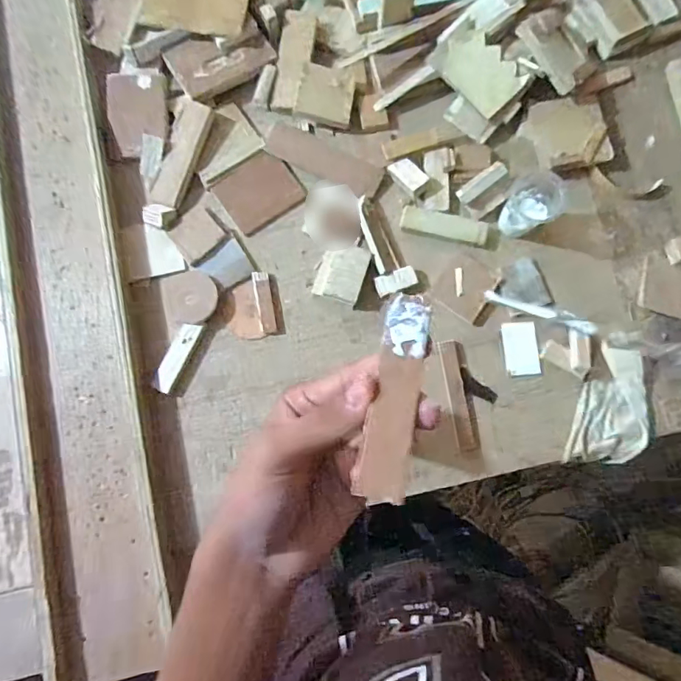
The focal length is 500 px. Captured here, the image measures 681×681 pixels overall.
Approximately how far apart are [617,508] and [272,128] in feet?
2.385

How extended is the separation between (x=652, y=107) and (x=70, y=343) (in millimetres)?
937

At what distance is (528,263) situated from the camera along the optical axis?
2.346 ft

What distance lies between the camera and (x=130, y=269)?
697 mm

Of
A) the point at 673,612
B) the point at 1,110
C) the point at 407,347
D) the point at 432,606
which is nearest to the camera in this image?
the point at 407,347

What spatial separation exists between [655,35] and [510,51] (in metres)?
0.277

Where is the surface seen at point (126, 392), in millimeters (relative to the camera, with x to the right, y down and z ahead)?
(-285, 69, 660)

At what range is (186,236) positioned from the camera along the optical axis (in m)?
0.713

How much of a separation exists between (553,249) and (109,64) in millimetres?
709

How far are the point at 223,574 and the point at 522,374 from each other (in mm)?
541

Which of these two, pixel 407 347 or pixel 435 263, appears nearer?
pixel 407 347

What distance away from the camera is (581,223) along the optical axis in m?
0.744

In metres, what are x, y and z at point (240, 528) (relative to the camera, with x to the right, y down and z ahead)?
(-0.051, 0.096, 0.254)

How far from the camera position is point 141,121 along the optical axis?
2.433 feet

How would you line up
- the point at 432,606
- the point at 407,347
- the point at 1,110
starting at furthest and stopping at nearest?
the point at 1,110 > the point at 432,606 > the point at 407,347

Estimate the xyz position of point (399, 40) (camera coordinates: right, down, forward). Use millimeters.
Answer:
(93, -470, 778)

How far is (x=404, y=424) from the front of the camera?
0.225 metres

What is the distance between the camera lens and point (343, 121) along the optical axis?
28.72 inches

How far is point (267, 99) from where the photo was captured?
746 millimetres

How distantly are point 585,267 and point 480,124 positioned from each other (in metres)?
0.265

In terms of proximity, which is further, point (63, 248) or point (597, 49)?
point (597, 49)

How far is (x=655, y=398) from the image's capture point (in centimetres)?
68.8

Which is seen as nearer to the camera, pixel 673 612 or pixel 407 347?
pixel 407 347
